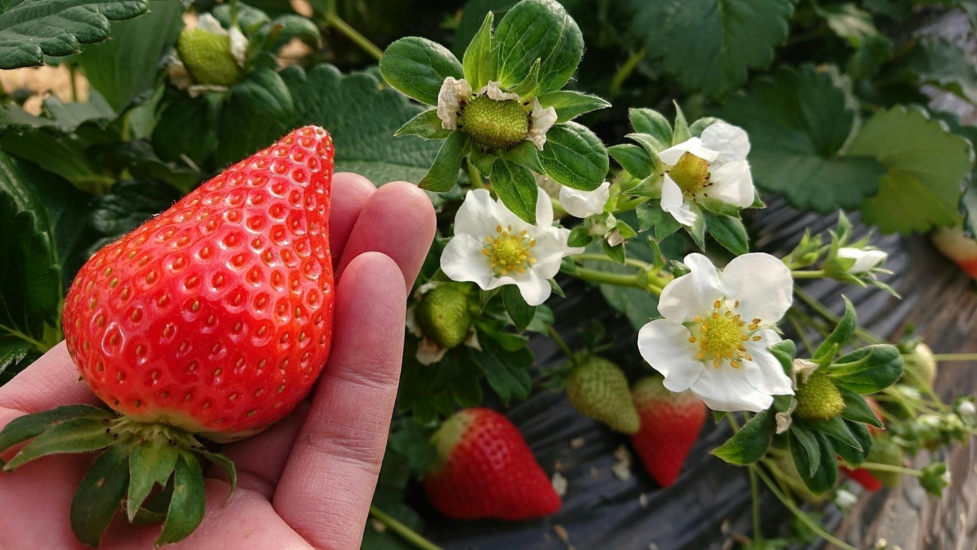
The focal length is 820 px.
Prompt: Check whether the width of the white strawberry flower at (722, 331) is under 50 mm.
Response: Yes.

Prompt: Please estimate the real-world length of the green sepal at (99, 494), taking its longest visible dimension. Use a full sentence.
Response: Lengthwise, the green sepal at (99, 494) comes in at around 19 mm.

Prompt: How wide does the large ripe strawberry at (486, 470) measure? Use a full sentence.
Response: A gripper closing on the large ripe strawberry at (486, 470) needs an opening of about 34 mm.

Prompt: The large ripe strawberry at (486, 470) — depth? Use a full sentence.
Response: The range from the camera to the large ripe strawberry at (486, 470) is 253 mm.

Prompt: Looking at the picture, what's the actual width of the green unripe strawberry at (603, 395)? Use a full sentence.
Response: The breadth of the green unripe strawberry at (603, 395) is about 19 mm.

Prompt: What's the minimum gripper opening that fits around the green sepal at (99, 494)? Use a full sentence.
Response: The estimated width of the green sepal at (99, 494) is 8 mm.

